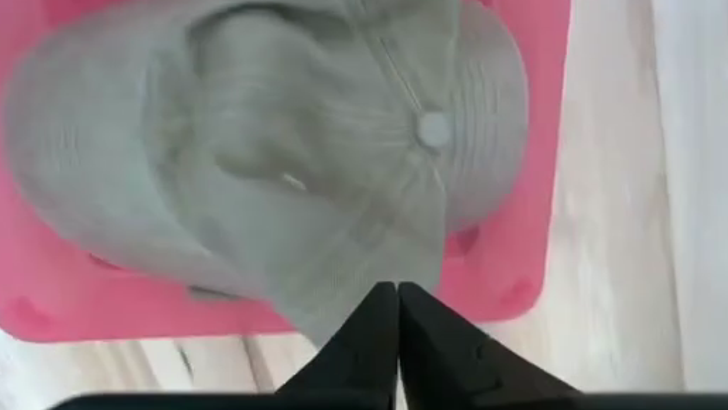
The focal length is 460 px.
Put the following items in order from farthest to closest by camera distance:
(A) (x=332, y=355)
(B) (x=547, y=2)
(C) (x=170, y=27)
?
1. (B) (x=547, y=2)
2. (C) (x=170, y=27)
3. (A) (x=332, y=355)

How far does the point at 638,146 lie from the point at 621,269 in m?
0.080

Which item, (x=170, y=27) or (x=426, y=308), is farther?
(x=170, y=27)

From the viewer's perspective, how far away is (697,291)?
310mm

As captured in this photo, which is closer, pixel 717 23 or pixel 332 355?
pixel 332 355

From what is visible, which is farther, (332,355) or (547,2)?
(547,2)

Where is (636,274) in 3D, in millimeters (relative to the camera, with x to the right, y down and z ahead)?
(181, 47, 303)

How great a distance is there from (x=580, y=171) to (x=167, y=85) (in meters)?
0.238

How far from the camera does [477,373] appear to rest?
61 millimetres

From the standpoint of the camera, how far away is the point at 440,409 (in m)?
0.066

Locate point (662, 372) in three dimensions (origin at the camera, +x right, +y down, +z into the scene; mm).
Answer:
(212, 119, 320)

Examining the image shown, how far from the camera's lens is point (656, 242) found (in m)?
0.299

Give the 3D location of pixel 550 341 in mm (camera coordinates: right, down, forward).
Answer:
(126, 92, 305)

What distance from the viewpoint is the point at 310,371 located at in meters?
0.064

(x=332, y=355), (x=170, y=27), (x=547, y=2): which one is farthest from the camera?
(x=547, y=2)

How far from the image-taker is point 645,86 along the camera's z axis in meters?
0.278

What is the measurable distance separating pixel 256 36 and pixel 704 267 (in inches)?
12.60

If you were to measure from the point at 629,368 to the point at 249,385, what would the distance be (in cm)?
26.2

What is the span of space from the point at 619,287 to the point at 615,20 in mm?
167

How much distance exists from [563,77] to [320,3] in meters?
0.174

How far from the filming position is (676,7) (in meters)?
0.271

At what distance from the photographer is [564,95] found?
274 millimetres

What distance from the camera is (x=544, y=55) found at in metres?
0.267
